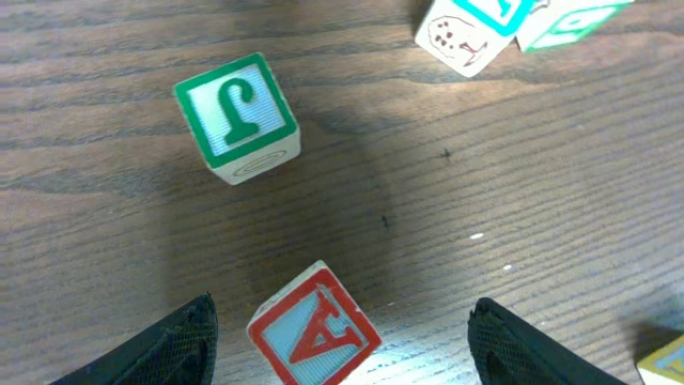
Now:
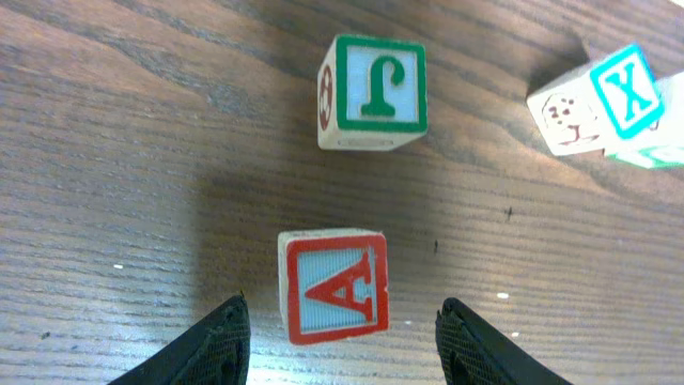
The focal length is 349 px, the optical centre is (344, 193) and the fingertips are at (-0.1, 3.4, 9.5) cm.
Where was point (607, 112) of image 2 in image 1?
[478, 18]
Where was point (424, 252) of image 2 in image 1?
[376, 231]
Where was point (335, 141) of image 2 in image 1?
[231, 176]
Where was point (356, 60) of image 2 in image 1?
[202, 99]
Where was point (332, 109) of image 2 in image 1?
[202, 153]
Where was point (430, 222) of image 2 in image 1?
[369, 202]
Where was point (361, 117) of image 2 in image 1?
[228, 147]
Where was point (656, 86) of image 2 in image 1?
out of view
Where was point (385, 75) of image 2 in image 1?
[234, 98]
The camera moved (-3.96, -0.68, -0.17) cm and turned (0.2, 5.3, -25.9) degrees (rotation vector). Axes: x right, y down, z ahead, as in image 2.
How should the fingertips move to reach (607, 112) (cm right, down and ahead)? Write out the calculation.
In image 1: (478, 18)
Lens distortion: small
Without the rotation = (478, 18) rotated by (-0.2, -5.3, 25.9) degrees = (502, 92)
Parallax in x = 502 - 607 = -105 px
Pixels from centre = 502 - 344 = 158 px
Depth = (focal length * move right - pixels from centre * move ahead) / parallax = (349 * (-3.96) - 158 * (-0.17)) / (-105) = (-1382.04 - (-26.86)) / (-105) = -1355.18 / (-105) = 12.9 cm
Right of the camera: about 9.9 cm
Down from the camera: about -3.0 cm
From the fingertips = (right, down, depth) - fingertips = (9.9, -3.0, 12.9) - (-0.1, 3.4, 9.5) = (10.0, -6.4, 3.4) cm
If I closed now, would that point be between the fingertips? no
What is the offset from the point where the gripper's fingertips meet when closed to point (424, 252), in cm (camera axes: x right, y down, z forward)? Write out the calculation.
In image 1: (376, 231)
Lens distortion: small
Without the rotation = (376, 231) rotated by (-0.2, -5.3, 25.9) degrees = (325, 235)
Parallax in x = 325 - 424 = -99 px
Pixels from centre = 325 - 344 = -19 px
Depth = (focal length * move right - pixels from centre * move ahead) / parallax = (349 * (-3.96) - (-19) * (-0.17)) / (-99) = (-1382.04 - 3.23) / (-99) = -1385.27 / (-99) = 14.0 cm
Right of the camera = (x - centre x) * depth / focal length = (424 - 344) * 14.0 / 349 = 3.2 cm
Down from the camera = (y - centre y) * depth / focal length = (252 - 193) * 14.0 / 349 = 2.4 cm
From the fingertips = (right, down, depth) - fingertips = (3.2, 2.4, 14.0) - (-0.1, 3.4, 9.5) = (3.3, -1.0, 4.5) cm
If I closed now, would that point be between the fingertips? no
